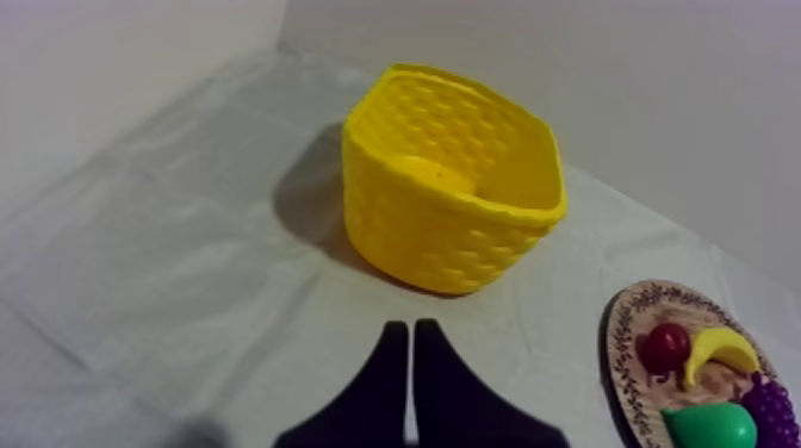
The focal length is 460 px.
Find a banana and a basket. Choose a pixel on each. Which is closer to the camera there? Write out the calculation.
Banana: pixel (721, 346), depth ≈ 39.9 cm
Basket: pixel (457, 199), depth ≈ 33.0 cm
Comparison: 33.0 < 39.9
Answer: basket
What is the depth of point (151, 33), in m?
0.44
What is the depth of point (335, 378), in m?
0.30
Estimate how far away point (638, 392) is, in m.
0.34
